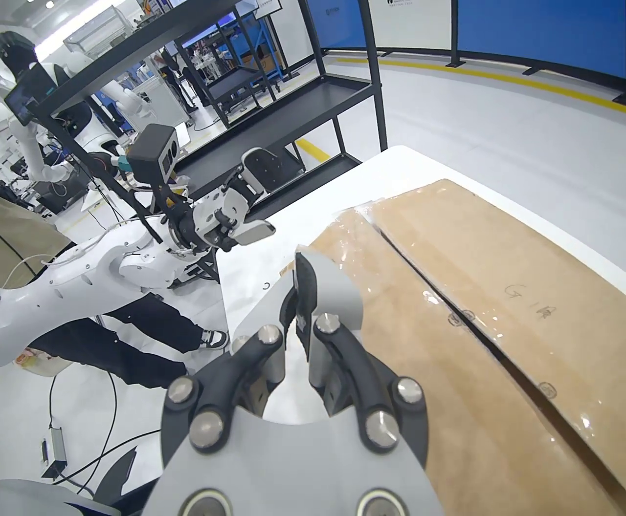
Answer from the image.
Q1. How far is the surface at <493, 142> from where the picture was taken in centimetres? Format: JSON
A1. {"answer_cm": 135.1}

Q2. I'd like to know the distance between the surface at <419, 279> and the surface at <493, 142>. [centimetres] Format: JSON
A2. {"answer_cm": 171.5}

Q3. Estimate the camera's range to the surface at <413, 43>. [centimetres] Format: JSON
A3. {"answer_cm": 222.3}

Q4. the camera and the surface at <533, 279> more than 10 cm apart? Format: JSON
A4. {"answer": true}

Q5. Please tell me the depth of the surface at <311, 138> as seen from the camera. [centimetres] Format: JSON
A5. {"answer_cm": 219.5}

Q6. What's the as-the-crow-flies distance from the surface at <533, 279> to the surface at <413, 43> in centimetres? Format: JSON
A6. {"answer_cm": 318.9}

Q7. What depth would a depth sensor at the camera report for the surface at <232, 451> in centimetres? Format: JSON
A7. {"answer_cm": 5.3}

